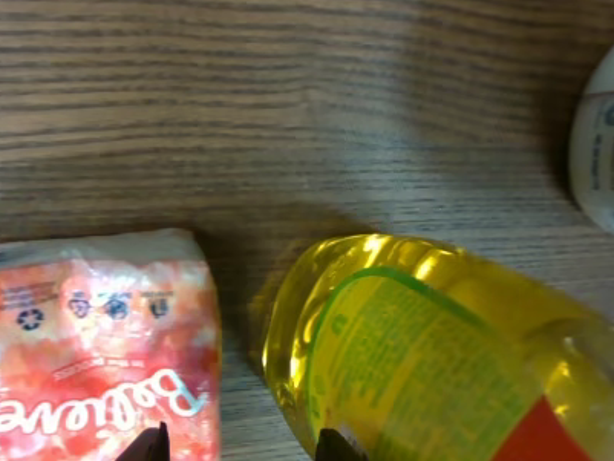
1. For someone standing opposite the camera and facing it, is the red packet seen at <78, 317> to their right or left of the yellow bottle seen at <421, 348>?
Right.
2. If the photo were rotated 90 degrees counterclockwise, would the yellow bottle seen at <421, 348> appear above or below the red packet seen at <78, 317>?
Above.
